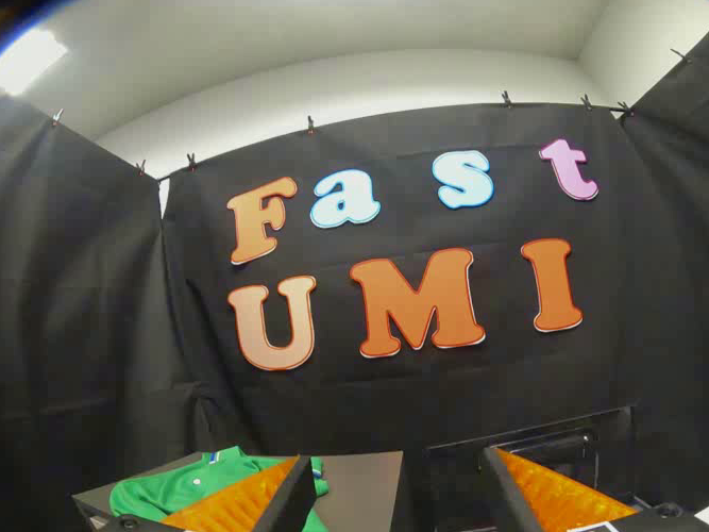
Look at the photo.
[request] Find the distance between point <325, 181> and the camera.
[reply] 129.5 centimetres
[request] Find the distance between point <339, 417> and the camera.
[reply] 104.4 centimetres
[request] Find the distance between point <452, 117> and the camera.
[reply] 126.8 centimetres
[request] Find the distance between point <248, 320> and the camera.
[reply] 121.2 centimetres
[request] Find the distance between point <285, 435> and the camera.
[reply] 108.0 centimetres
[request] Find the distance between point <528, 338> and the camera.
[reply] 95.5 centimetres
